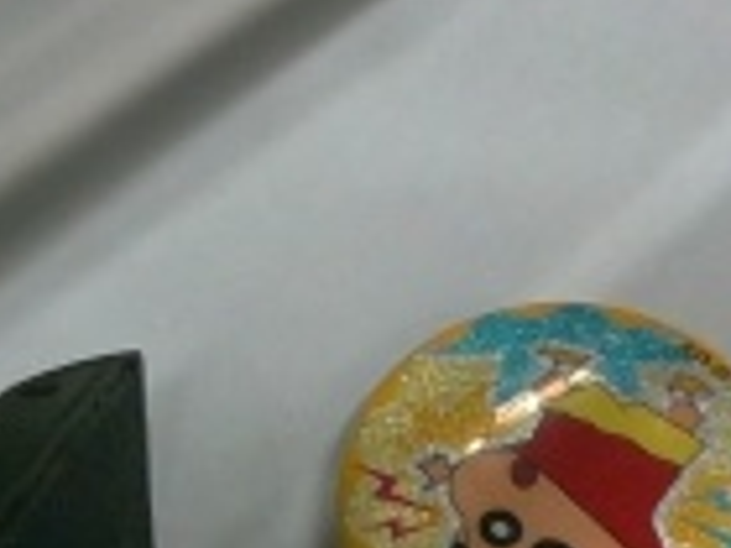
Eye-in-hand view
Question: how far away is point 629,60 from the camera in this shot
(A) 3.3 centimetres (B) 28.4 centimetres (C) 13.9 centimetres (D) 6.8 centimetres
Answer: (C)

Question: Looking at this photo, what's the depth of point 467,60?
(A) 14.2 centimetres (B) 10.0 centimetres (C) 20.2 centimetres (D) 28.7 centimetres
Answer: (A)

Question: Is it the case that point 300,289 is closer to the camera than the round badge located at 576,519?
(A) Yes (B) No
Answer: (B)

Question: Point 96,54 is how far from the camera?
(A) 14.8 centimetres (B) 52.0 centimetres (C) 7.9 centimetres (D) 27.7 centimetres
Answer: (A)

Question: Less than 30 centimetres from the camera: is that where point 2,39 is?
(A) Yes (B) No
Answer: (A)

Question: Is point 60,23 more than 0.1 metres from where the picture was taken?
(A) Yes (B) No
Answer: (A)

